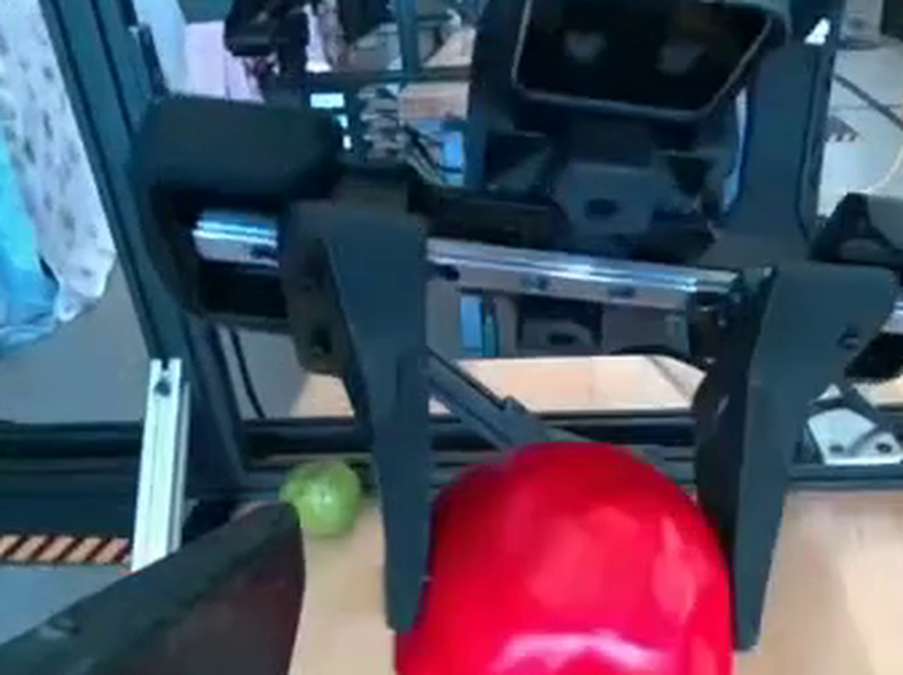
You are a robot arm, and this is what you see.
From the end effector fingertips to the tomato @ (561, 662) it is 4 cm.
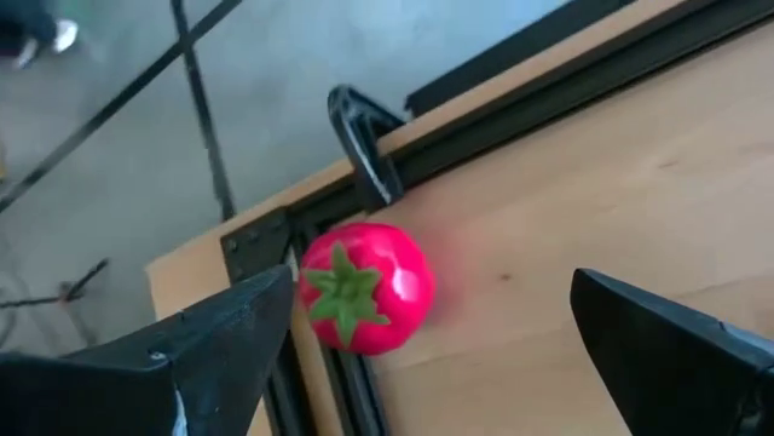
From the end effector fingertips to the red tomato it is 7 cm.
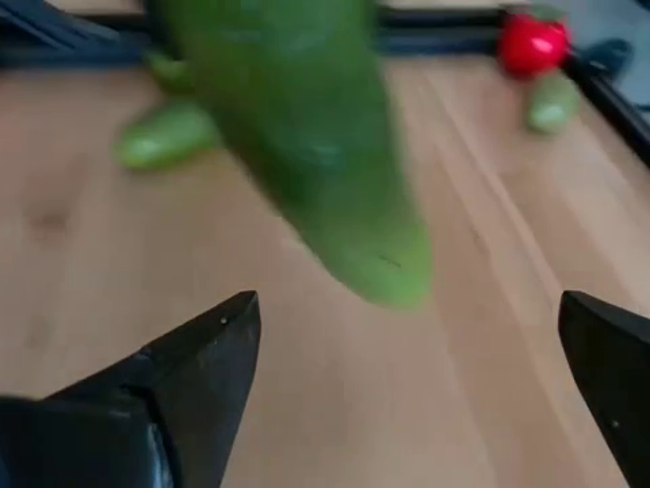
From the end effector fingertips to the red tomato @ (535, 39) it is 43 cm.
